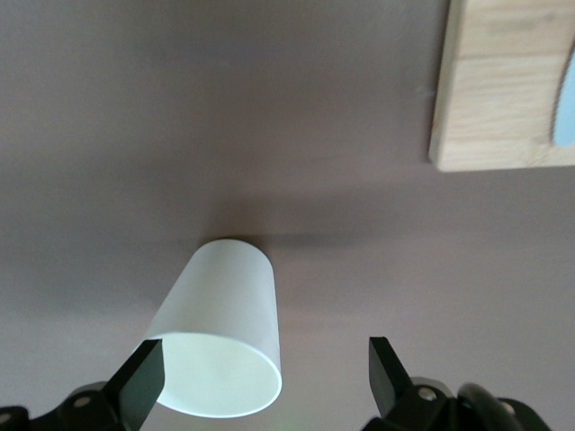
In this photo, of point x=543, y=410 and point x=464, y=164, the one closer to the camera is point x=464, y=164.
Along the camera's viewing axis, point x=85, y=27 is 15.9cm out.
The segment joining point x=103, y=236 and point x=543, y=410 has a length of 42.4cm.
